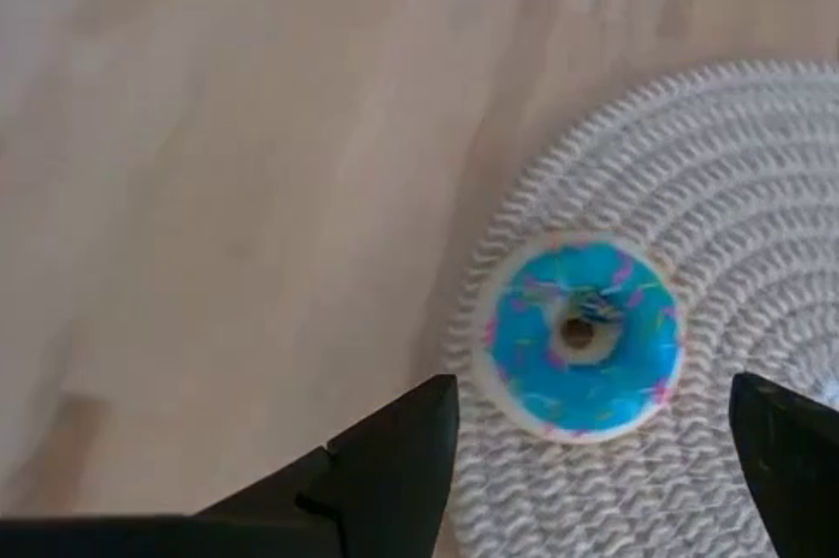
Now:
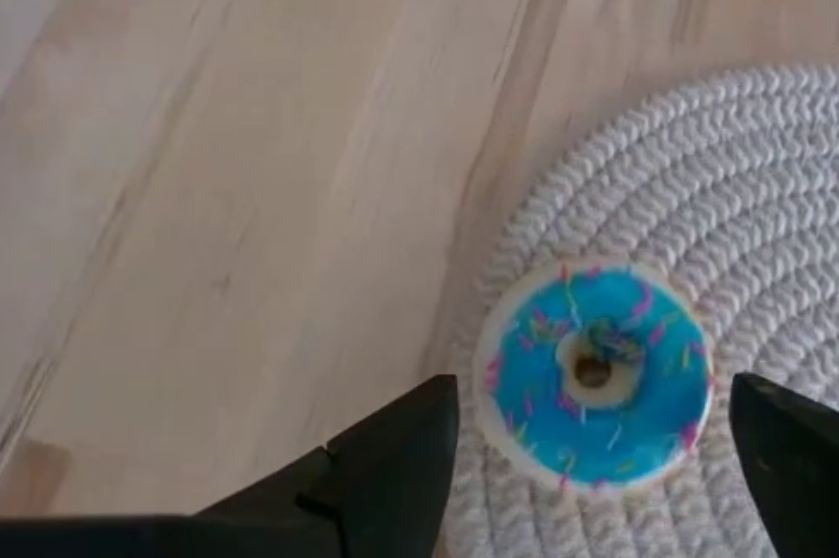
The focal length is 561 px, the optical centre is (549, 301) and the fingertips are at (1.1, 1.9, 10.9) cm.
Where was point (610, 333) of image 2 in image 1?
[593, 298]
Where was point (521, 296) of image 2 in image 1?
[515, 265]
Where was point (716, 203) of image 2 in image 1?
[692, 185]
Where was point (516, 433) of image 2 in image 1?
[509, 386]
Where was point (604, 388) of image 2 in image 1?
[587, 347]
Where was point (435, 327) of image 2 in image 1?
[436, 293]
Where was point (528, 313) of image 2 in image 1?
[521, 280]
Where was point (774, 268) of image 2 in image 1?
[744, 245]
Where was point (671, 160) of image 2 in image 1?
[652, 146]
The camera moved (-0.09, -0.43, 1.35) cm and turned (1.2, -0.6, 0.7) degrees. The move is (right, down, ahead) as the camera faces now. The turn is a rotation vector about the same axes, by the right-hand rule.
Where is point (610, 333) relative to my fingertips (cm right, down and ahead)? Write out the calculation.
Same point in image 1: (593, 298)
Lens distortion: small
Corrected for the turn = (593, 298) rotated by (-1.2, 0.6, -0.7) degrees = (599, 309)
Disparity in y = 309 - 333 = -24 px
Pixels from centre = 309 - 301 = 8 px
Depth = (focal length * move down - pixels from centre * move ahead) / disparity = (561 * (-0.43) - 8 * 1.35) / (-24) = (-241.23 - 10.8) / (-24) = -252.03 / (-24) = 10.5 cm
Right of the camera = (x - centre x) * depth / focal length = (610 - 549) * 10.5 / 561 = 1.1 cm
Down from the camera = (y - centre y) * depth / focal length = (333 - 301) * 10.5 / 561 = 0.6 cm
From the fingertips = (right, down, depth) - fingertips = (1.1, 0.6, 10.5) - (1.1, 1.9, 10.9) = (0.0, -1.3, -0.4) cm
Would the fingertips close on that exact spot? maybe
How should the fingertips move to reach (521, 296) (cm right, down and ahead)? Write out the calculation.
Same point in image 1: (515, 265)
Lens distortion: small
Corrected for the turn = (515, 265) rotated by (-1.2, 0.6, -0.7) degrees = (521, 277)
Disparity in y = 277 - 296 = -19 px
Pixels from centre = 277 - 301 = -24 px
Depth = (focal length * move down - pixels from centre * move ahead) / disparity = (561 * (-0.43) - (-24) * 1.35) / (-19) = (-241.23 - (-32.4)) / (-19) = -208.83 / (-19) = 11.0 cm
Right of the camera = (x - centre x) * depth / focal length = (521 - 549) * 11.0 / 561 = -0.5 cm
Down from the camera = (y - centre y) * depth / focal length = (296 - 301) * 11.0 / 561 = -0.1 cm
From the fingertips = (right, down, depth) - fingertips = (-0.5, -0.1, 11.0) - (1.1, 1.9, 10.9) = (-1.6, -2.0, 0.1) cm
Would the fingertips close on that exact spot? maybe
